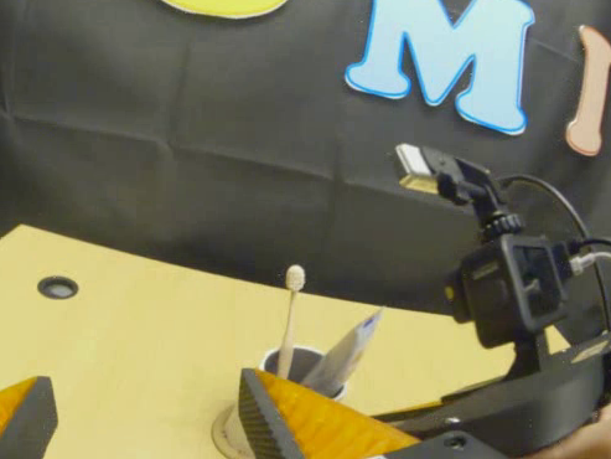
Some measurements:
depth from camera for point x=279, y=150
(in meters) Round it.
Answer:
around 0.72 m
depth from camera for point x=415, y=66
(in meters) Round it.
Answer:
around 0.69 m
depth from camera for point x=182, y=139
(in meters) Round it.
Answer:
around 0.68 m
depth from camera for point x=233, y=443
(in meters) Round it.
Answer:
around 0.35 m
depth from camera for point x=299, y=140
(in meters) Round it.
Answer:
around 0.72 m
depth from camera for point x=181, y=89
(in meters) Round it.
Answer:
around 0.65 m
